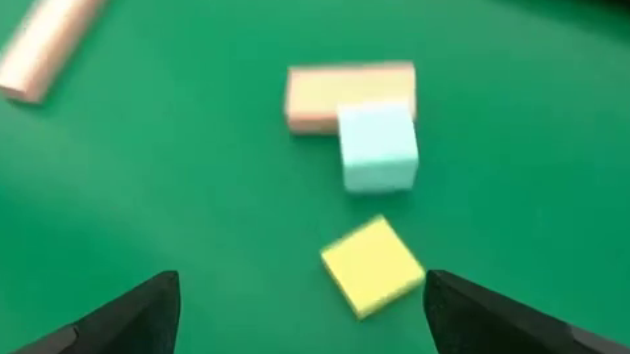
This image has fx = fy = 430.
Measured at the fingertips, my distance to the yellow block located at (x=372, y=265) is 65 mm.
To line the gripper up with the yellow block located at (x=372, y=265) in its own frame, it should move 34 mm right and 21 mm down.
